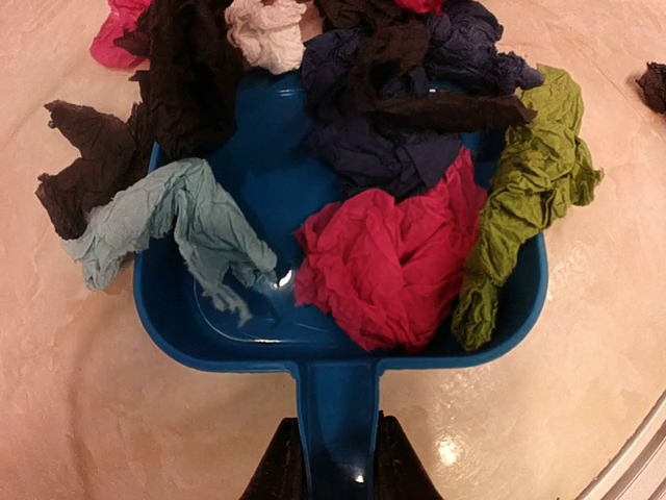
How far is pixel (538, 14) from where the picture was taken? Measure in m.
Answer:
That's 0.132 m.
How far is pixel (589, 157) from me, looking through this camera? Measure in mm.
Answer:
Looks like 90 mm.
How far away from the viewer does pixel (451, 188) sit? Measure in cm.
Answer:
The camera is 9.8 cm from pixel (451, 188).
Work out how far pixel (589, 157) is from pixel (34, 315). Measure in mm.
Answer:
218 mm or so.
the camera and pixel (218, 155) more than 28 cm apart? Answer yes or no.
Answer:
no
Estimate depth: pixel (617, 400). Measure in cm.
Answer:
Looks like 10.6 cm.
